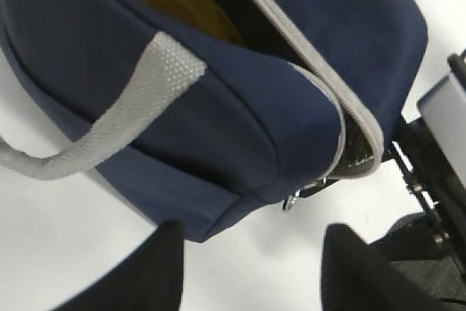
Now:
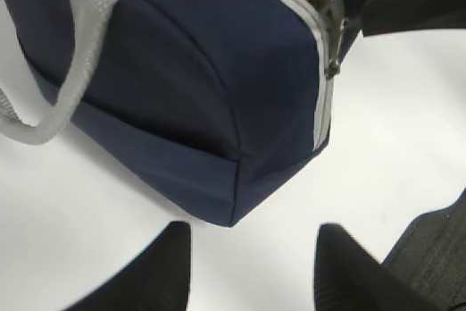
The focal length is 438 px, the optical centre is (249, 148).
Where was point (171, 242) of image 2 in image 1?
on the gripper
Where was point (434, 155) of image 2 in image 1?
hidden
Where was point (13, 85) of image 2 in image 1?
out of view
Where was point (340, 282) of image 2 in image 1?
on the gripper
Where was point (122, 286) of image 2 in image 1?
on the gripper
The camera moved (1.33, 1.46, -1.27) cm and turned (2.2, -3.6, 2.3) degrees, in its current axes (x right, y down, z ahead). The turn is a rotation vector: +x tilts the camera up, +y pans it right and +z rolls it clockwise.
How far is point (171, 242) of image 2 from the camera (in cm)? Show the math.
Match in image 1: it moves with the camera, so can't triangulate
Depth ≈ 11.3 cm
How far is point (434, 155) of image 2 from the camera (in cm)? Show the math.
Match in image 1: hidden, so can't triangulate
Depth ≈ 42.3 cm
